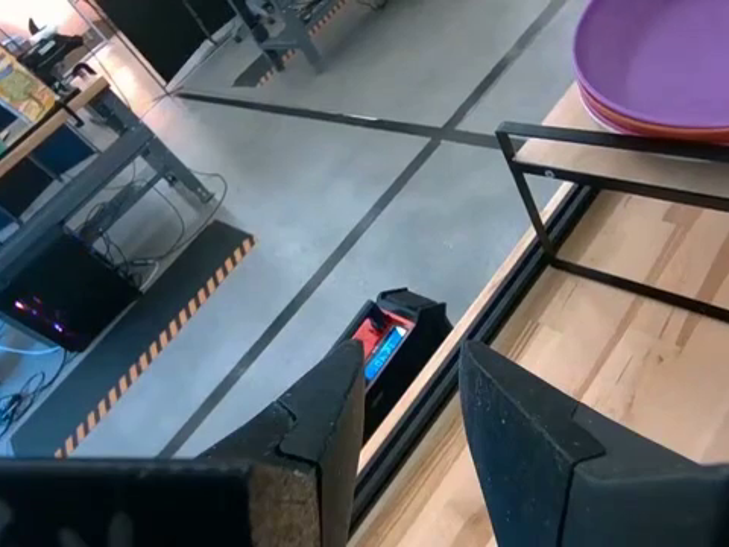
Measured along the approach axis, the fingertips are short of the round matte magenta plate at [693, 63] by 25 cm.
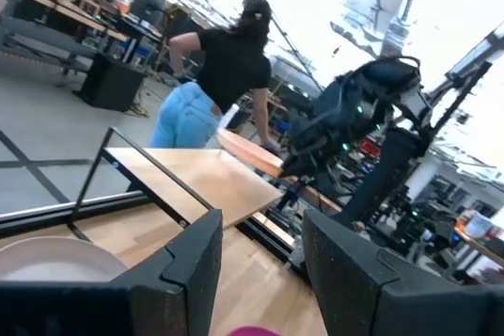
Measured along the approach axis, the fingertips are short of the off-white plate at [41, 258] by 23 cm.
